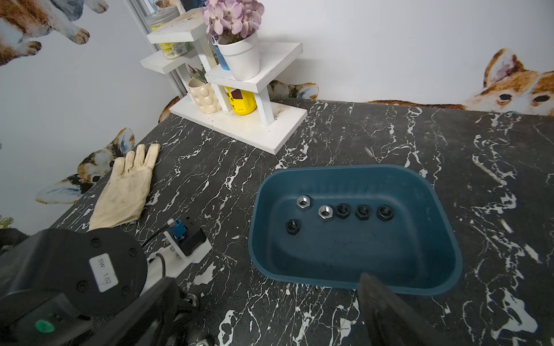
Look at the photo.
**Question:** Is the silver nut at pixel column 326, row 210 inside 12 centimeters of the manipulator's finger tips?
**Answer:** no

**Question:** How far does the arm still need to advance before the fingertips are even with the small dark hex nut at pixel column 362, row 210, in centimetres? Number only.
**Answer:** 20.2

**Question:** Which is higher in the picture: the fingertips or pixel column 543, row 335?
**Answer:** the fingertips

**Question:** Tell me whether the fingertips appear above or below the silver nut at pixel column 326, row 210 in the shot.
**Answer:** below

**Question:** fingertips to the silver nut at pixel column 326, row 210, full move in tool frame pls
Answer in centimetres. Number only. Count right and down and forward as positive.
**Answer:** (9.7, 11.4, 21.4)

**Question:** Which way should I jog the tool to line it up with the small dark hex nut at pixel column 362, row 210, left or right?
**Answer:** right

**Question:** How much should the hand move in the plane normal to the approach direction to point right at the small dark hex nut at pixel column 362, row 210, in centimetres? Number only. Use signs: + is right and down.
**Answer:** (15.4, 10.5)

